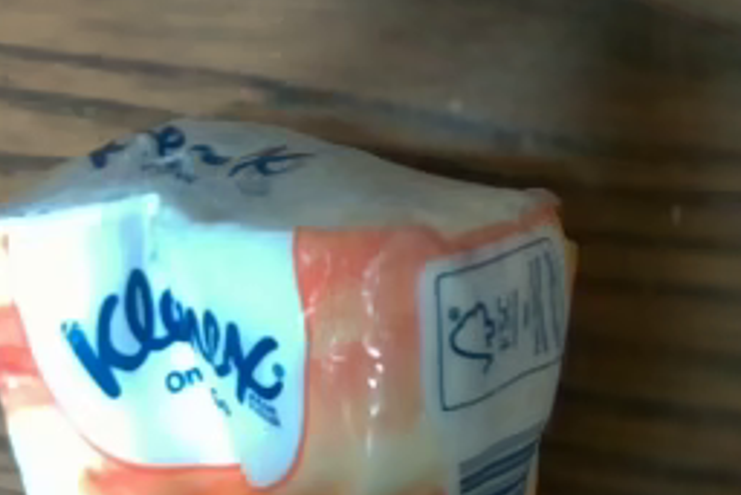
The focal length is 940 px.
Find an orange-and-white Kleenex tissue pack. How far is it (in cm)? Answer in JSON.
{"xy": [273, 305], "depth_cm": 7.2}
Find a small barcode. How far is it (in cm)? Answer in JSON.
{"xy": [490, 481], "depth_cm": 7.7}
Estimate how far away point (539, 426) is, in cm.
8.1
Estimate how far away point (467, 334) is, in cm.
7.2
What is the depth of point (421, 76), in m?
0.09
